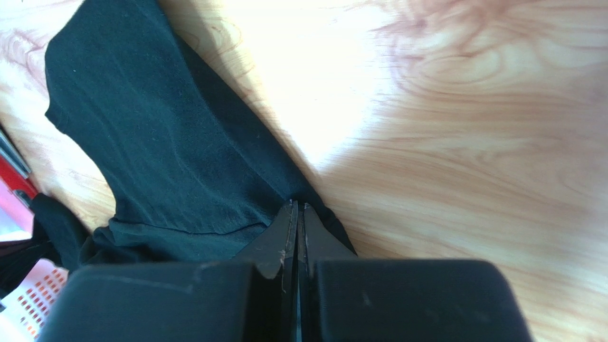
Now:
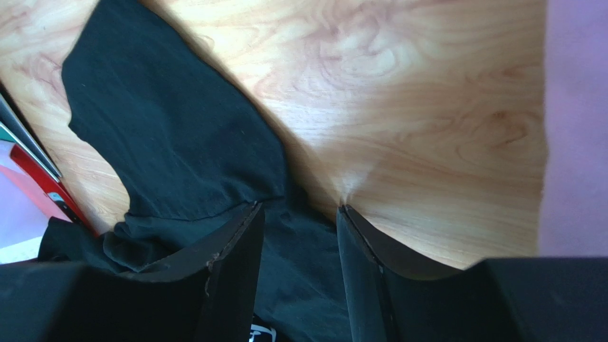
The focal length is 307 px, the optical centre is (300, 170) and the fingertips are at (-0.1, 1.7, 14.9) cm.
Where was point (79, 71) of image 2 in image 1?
[71, 54]
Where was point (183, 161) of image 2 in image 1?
[190, 169]
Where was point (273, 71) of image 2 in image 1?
[327, 67]
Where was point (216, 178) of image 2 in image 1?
[232, 196]
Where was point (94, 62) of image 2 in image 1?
[92, 46]
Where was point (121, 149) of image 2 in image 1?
[111, 147]
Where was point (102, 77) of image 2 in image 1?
[100, 64]
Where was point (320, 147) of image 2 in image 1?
[372, 161]
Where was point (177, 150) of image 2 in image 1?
[184, 158]
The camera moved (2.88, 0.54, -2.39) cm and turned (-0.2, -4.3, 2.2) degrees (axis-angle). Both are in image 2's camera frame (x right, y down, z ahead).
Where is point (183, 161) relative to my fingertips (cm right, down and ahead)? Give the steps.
Match in image 1: (190, 169)
Lens distortion: small
With the camera's turn undone = (190, 169) rotated by (0.2, 4.3, -2.2) degrees = (215, 172)
Disparity in x = 215 - 183 = 32 px
Pixels from centre = 215 - 300 = -85 px
Depth = (focal length * move right - pixels from centre * move ahead) / disparity = (307 * 2.88 - (-85) * (-2.39)) / 32 = (884.16 - 203.15) / 32 = 681.01 / 32 = 21.3 cm
Right of the camera = (x - centre x) * depth / focal length = (183 - 300) * 21.3 / 307 = -8.1 cm
Down from the camera = (y - centre y) * depth / focal length = (161 - 170) * 21.3 / 307 = -0.6 cm
Offset = (right, down, depth) - fingertips = (-8.1, -0.6, 21.3) - (-0.1, 1.7, 14.9) = (-8.0, -2.3, 6.4) cm
Between the fingers? no
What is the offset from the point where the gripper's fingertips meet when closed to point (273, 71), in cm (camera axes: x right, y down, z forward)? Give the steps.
Match in image 1: (327, 67)
Lens distortion: small
With the camera's turn undone = (327, 67) rotated by (0.2, 4.3, -2.2) degrees = (346, 63)
Disparity in x = 346 - 273 = 73 px
Pixels from centre = 346 - 300 = 46 px
Depth = (focal length * move right - pixels from centre * move ahead) / disparity = (307 * 2.88 - 46 * (-2.39)) / 73 = (884.16 - (-109.94)) / 73 = 994.1 / 73 = 13.6 cm
Right of the camera = (x - centre x) * depth / focal length = (273 - 300) * 13.6 / 307 = -1.2 cm
Down from the camera = (y - centre y) * depth / focal length = (71 - 170) * 13.6 / 307 = -4.4 cm
Offset = (right, down, depth) - fingertips = (-1.2, -4.4, 13.6) - (-0.1, 1.7, 14.9) = (-1.1, -6.1, -1.3) cm
Between the fingers? no
